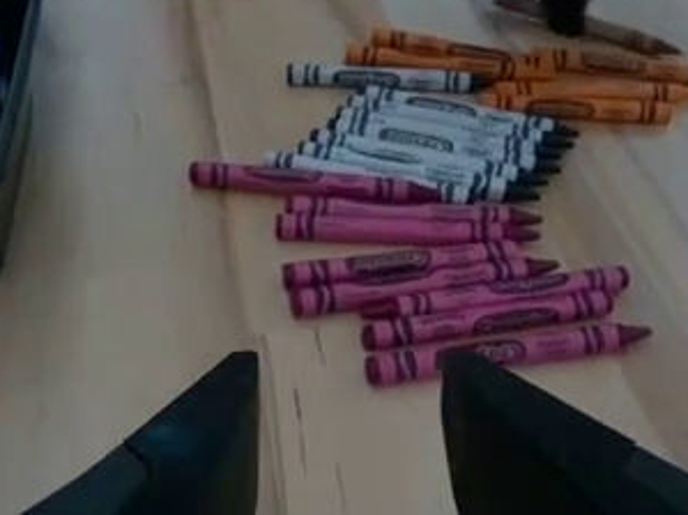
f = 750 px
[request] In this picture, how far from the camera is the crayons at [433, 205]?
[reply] It's roughly 26.8 centimeters from the lens.
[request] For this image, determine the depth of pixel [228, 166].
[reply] Looks like 27.2 centimeters.
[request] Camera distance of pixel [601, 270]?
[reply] The camera is 25.3 centimeters from pixel [601, 270].
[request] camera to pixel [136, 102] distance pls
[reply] Looks like 30.6 centimeters.
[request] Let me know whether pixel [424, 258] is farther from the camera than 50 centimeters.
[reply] no
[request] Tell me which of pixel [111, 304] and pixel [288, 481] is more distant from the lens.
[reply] Pixel [111, 304], by depth.
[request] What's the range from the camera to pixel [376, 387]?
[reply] I'd say 22.3 centimeters.
